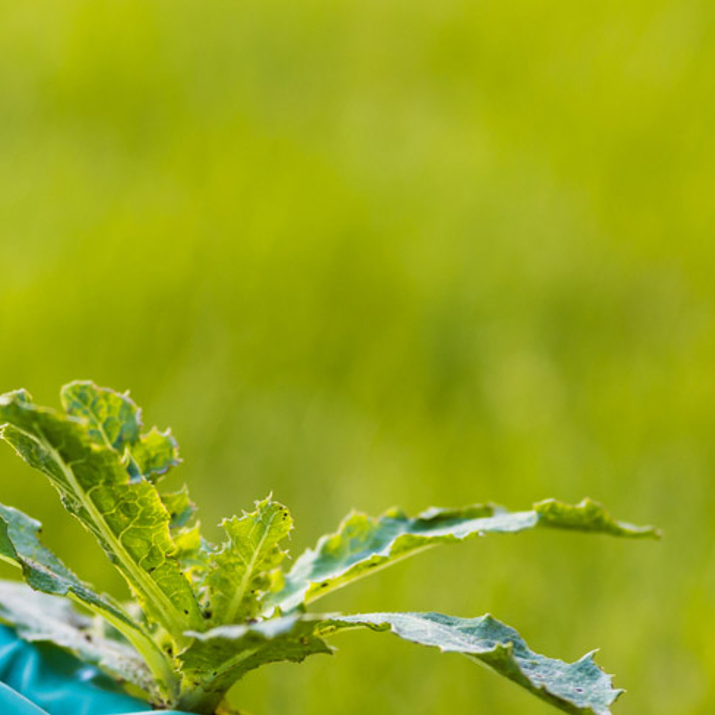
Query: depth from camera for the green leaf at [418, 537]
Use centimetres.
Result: 39.2
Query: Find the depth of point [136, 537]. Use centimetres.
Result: 39.5
